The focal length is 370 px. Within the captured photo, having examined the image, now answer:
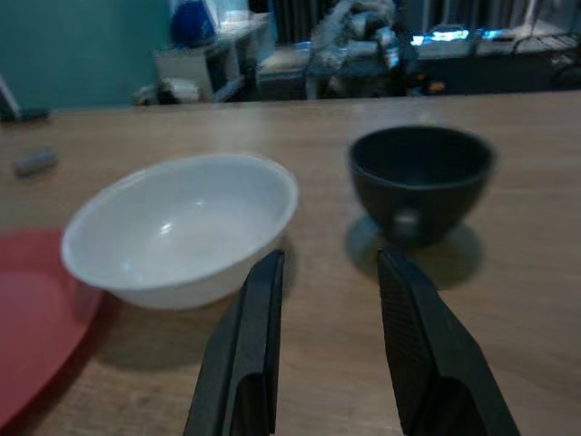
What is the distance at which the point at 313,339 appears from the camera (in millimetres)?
209

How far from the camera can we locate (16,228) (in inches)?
13.60

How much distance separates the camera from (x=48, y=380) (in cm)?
20.8

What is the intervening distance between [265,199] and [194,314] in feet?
0.331

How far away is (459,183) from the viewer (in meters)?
0.211

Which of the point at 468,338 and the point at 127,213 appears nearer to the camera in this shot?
the point at 468,338

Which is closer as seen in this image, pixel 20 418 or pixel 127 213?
pixel 20 418

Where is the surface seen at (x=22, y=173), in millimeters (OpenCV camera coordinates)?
(-336, -53, 453)

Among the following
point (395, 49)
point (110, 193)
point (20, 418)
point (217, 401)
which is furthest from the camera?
point (395, 49)

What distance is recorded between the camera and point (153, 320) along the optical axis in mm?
241

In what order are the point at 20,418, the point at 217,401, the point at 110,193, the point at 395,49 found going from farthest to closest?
the point at 395,49, the point at 110,193, the point at 20,418, the point at 217,401

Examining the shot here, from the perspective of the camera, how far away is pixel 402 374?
0.081m

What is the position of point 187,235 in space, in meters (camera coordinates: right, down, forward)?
(-0.084, 0.016, 0.295)

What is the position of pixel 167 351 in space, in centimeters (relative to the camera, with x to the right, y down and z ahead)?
(-7.6, 8.2, 22.2)

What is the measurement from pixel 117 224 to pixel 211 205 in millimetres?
75

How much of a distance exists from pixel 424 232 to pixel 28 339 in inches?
10.58

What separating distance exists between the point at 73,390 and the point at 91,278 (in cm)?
6.4

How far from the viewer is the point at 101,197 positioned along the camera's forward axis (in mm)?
278

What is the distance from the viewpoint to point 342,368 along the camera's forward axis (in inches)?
7.60

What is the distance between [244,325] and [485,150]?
226 mm

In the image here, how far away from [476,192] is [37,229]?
356mm

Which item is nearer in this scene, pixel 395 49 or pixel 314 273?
pixel 314 273

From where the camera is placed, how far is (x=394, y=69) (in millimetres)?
1521
